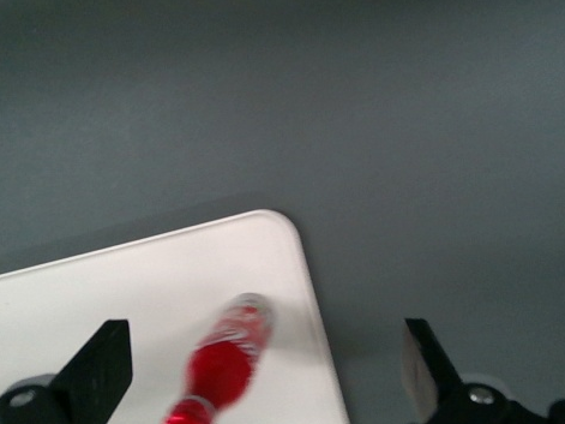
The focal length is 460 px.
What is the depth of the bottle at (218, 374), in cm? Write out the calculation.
Physical size ≈ 4.0 cm
Opposite edges: (192, 355), (243, 393)
Size in pixels = √((243 - 192)² + (393 - 355)²) = 64 px
Distance = focal length × physical size / size in pixels = 460 × 4.0 / 64 = 28.8 cm
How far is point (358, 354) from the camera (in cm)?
40.2
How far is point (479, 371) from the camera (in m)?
0.392
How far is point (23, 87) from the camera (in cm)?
42.4
